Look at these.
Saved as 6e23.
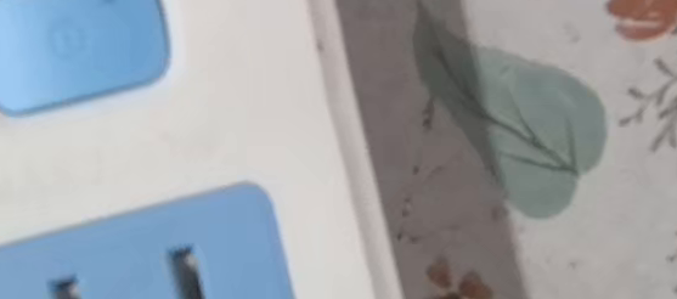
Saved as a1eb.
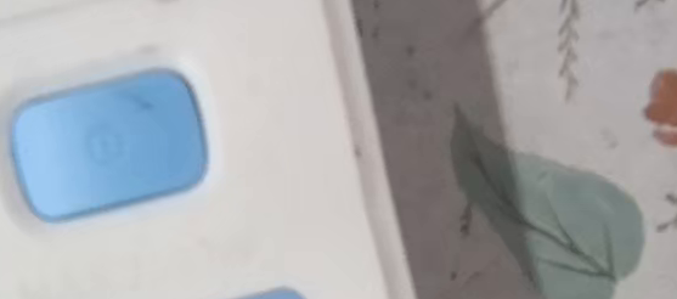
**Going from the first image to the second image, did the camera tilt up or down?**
up

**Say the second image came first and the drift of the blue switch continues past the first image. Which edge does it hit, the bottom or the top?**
the top

